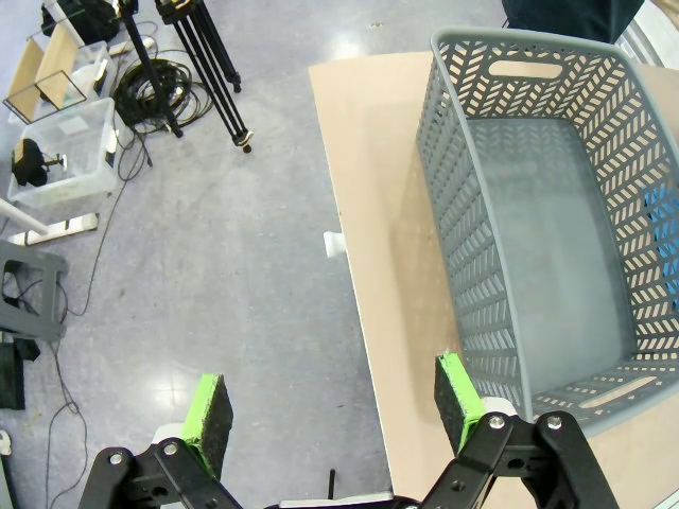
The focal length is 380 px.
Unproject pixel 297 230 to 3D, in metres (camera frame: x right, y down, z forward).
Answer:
(-0.136, -0.088, 1.258)

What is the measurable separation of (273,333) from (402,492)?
3.051 ft

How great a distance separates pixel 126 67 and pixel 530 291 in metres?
1.91

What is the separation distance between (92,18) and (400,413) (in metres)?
2.09

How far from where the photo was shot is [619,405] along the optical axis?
196mm

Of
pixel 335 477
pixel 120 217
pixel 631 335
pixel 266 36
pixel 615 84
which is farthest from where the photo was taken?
pixel 266 36

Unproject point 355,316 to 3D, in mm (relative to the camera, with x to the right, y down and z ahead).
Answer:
(54, 186, 1193)

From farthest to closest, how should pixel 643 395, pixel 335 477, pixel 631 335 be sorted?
pixel 335 477 > pixel 631 335 > pixel 643 395

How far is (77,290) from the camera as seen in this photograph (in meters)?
1.22

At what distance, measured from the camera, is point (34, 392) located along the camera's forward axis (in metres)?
1.11

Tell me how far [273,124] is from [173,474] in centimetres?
141.9

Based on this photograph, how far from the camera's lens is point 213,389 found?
11.6 cm

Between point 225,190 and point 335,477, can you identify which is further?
point 225,190

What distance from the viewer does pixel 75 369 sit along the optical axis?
113.6cm

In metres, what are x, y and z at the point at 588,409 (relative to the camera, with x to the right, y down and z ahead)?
(0.175, 0.107, 0.214)

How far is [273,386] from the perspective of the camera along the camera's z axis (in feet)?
3.72

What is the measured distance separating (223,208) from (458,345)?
3.652 feet

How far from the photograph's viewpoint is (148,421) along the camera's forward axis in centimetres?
109.5

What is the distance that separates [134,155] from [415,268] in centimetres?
142.3

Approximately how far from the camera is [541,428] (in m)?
0.09

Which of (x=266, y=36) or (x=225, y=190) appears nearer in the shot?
(x=225, y=190)

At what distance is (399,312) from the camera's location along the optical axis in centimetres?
32.7

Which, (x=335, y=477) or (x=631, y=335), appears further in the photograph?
(x=335, y=477)
